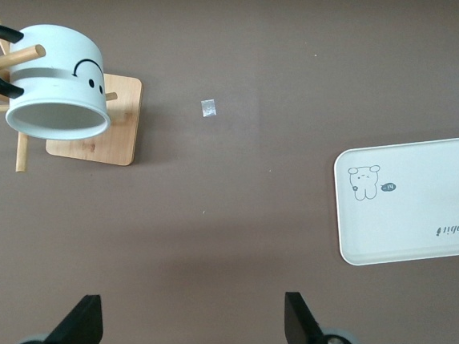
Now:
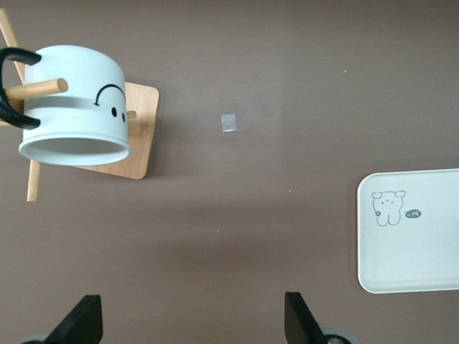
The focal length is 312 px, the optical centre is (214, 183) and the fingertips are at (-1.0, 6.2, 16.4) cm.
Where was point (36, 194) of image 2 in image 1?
[24, 165]
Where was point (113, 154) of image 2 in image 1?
[94, 127]
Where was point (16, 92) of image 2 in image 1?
[0, 60]
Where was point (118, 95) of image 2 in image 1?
[95, 69]
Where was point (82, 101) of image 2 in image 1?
[62, 72]
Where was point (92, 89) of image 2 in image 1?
[70, 62]
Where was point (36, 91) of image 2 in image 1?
[17, 58]
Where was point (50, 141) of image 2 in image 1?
[34, 109]
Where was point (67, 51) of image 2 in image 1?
[47, 30]
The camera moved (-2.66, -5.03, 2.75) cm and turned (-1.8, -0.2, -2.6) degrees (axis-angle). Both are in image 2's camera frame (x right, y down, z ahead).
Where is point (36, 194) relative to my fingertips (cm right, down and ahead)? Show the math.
Match in image 1: (24, 165)
Lens distortion: small
With the camera's turn undone = (24, 165) rotated by (1.8, 0.2, 2.6) degrees = (26, 147)
Disparity in y = 147 − 194 = -47 px
Pixels from centre = 147 − 183 = -36 px
Depth = (focal length × move down − pixels from centre × move ahead) ÷ disparity = (312 × (-5.03) − (-36) × 2.75) ÷ (-47) = (-1569.36 − (-99)) ÷ (-47) = -1470.36 ÷ (-47) = 31.3 cm
Right of the camera ≈ -18.1 cm
Down from the camera ≈ 1.2 cm
Offset = (right, down, depth) − fingertips = (-18.1, 1.2, 31.3) − (-1.0, 6.2, 16.4) = (-17.1, -5.0, 14.9) cm
Between the fingers? no
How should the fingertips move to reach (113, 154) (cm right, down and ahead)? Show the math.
Match in image 1: (94, 127)
Lens distortion: small
With the camera's turn undone = (94, 127) rotated by (1.8, 0.2, 2.6) degrees = (97, 112)
Disparity in y = 112 − 154 = -42 px
Pixels from centre = 112 − 183 = -71 px
Depth = (focal length × move down − pixels from centre × move ahead) ÷ disparity = (312 × (-5.03) − (-71) × 2.75) ÷ (-42) = (-1569.36 − (-195.25)) ÷ (-42) = -1374.11 ÷ (-42) = 32.7 cm
Right of the camera ≈ -10.7 cm
Down from the camera ≈ -3.0 cm
Offset = (right, down, depth) − fingertips = (-10.7, -3.0, 32.7) − (-1.0, 6.2, 16.4) = (-9.7, -9.2, 16.3) cm
Between the fingers? no
